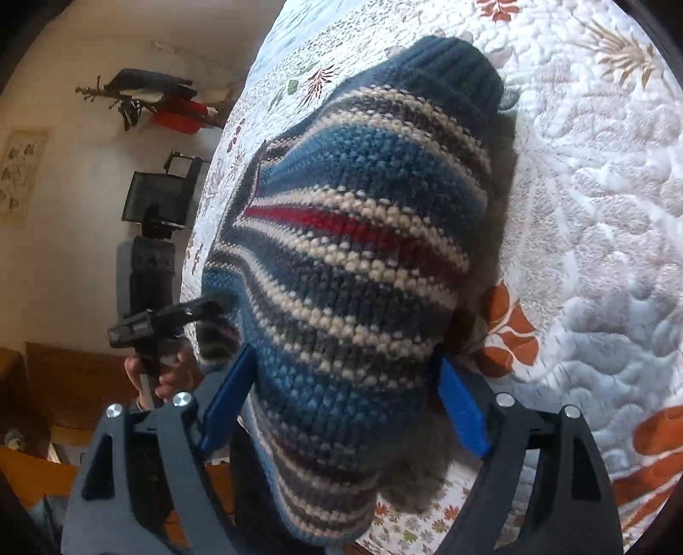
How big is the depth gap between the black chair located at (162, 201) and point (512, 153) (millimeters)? 1447
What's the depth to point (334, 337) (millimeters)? 87
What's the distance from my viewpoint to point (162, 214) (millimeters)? 1515
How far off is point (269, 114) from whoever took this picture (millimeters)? 385
